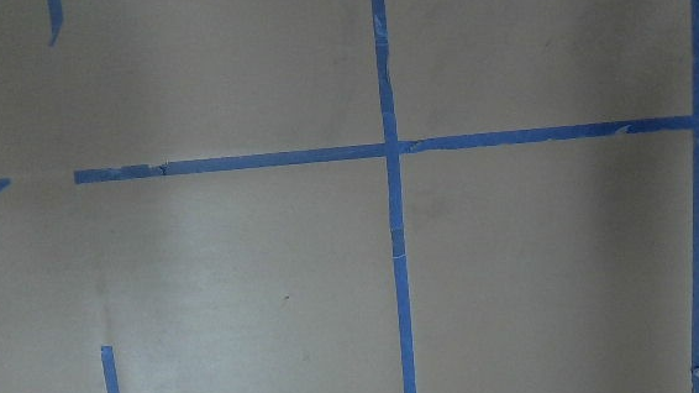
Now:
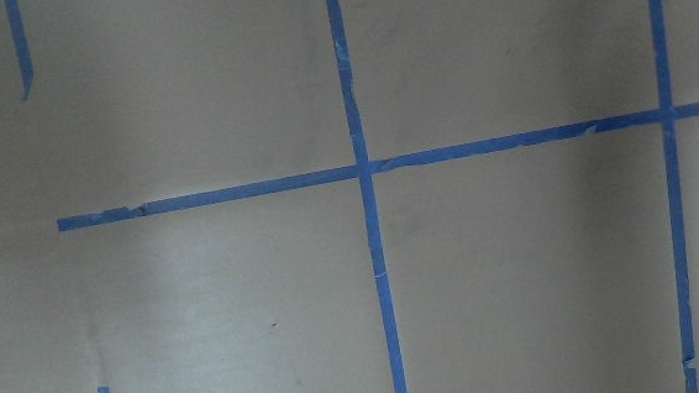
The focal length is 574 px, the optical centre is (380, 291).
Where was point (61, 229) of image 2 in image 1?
[78, 181]
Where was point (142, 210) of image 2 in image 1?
[163, 169]
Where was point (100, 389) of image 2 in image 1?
[104, 348]
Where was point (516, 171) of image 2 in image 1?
[545, 164]
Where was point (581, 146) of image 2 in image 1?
[611, 145]
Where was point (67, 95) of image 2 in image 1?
[97, 45]
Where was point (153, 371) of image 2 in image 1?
[160, 334]
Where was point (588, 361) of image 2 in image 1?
[597, 361]
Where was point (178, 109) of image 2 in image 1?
[210, 70]
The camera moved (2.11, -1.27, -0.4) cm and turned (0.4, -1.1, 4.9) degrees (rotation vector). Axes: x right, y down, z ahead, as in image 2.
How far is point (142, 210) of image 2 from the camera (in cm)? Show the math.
Same point in image 1: (163, 169)
Lens distortion: small
Corrected for the turn = (163, 169) rotated by (-0.4, 1.1, -4.9) degrees = (166, 192)
Parallax in x = 166 - 142 = 24 px
Pixels from centre = 166 - 380 = -214 px
Depth = (focal length × move right - pixels from centre × move ahead) / parallax = (574 × 2.11 - (-214) × (-0.4)) / 24 = (1211.14 - 85.6) / 24 = 1125.54 / 24 = 46.9 cm
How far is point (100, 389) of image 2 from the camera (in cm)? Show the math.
Same point in image 1: (104, 348)
Lens distortion: small
Corrected for the turn = (104, 348) rotated by (-0.4, 1.1, -4.9) degrees = (123, 374)
Parallax in x = 123 - 100 = 23 px
Pixels from centre = 123 - 380 = -257 px
Depth = (focal length × move right - pixels from centre × move ahead) / parallax = (574 × 2.11 - (-257) × (-0.4)) / 23 = (1211.14 - 102.8) / 23 = 1108.34 / 23 = 48.2 cm
